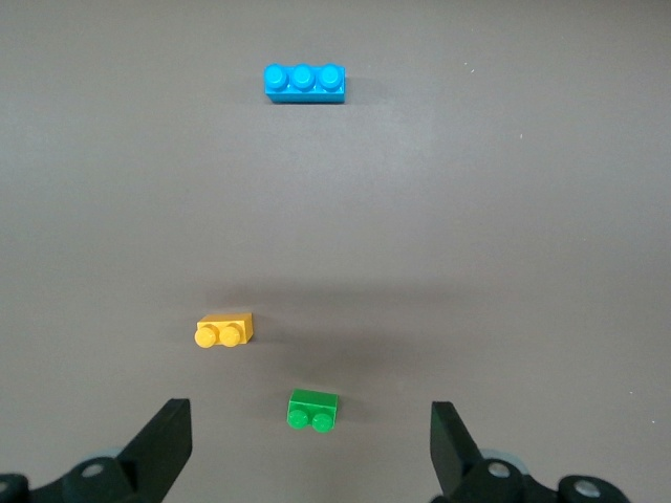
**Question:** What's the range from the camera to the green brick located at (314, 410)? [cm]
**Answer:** 52.7

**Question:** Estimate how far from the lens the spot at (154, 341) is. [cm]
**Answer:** 56.5

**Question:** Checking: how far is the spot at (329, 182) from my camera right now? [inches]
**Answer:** 20.8

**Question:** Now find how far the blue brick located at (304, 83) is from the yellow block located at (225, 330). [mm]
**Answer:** 309

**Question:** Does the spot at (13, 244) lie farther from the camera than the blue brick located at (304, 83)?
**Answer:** yes

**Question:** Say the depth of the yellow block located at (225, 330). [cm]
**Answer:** 50.2

